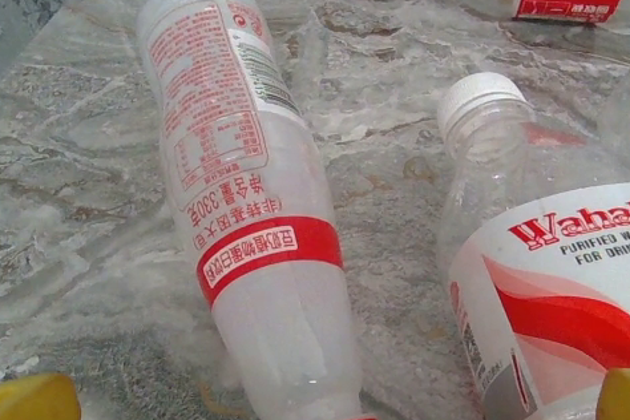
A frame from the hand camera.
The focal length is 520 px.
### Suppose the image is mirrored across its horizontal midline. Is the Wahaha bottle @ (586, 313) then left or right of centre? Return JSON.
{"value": "right"}

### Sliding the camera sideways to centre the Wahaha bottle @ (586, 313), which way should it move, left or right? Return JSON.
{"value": "right"}

